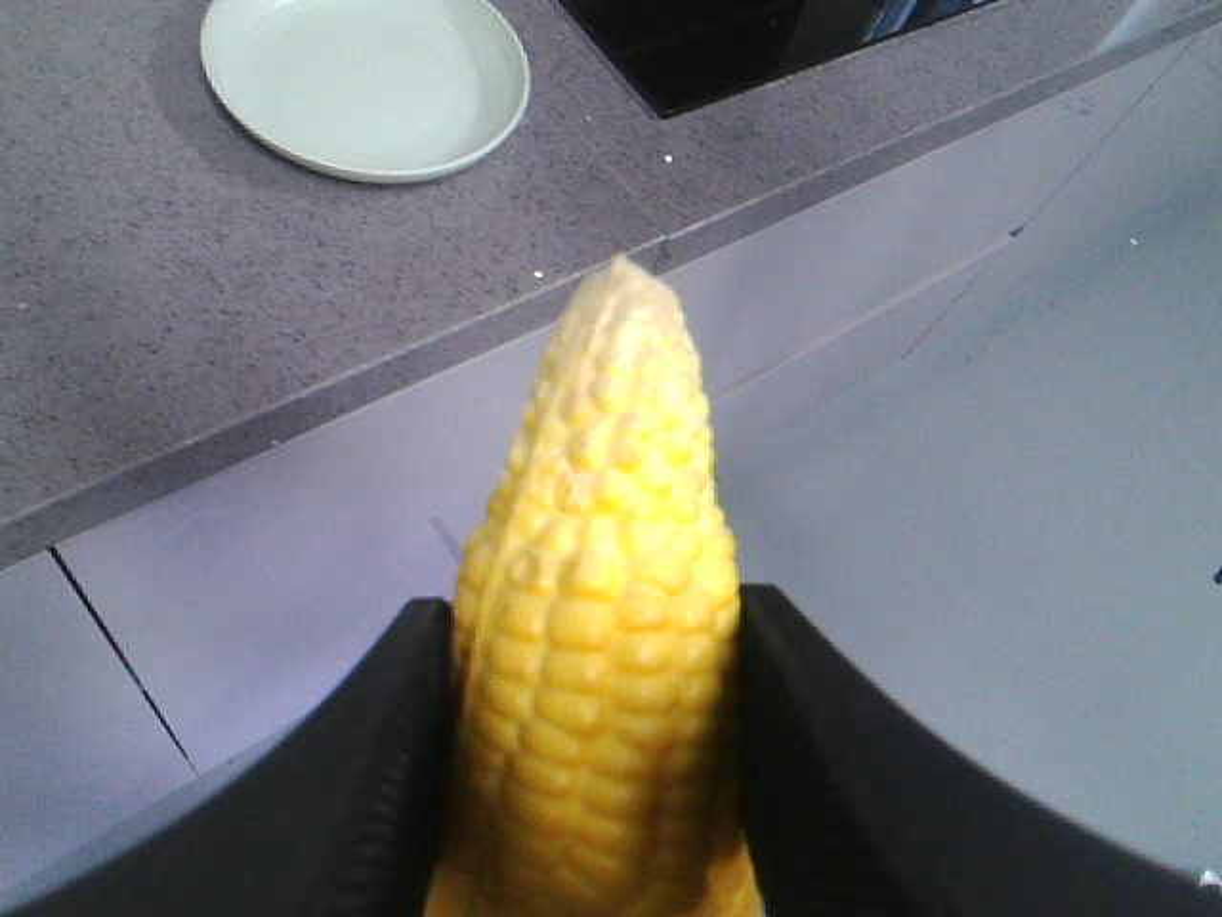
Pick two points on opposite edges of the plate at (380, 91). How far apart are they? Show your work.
Actual size ≈ 18.4 cm
Endpoints: (216, 91), (527, 91)
Size in pixels = 527 - 216 = 311 px
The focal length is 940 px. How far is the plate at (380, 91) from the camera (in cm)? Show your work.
Depth = focal length * actual size / size in pixels = 940 * 18.4 / 311 = 55.6 cm
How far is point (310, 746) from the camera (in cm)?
8.3
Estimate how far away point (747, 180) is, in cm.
64.1
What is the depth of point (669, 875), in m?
0.102
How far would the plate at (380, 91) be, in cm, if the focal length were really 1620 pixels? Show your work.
Depth = focal length * actual size / size in pixels = 1620 * 18.4 / 311 = 95.8 cm
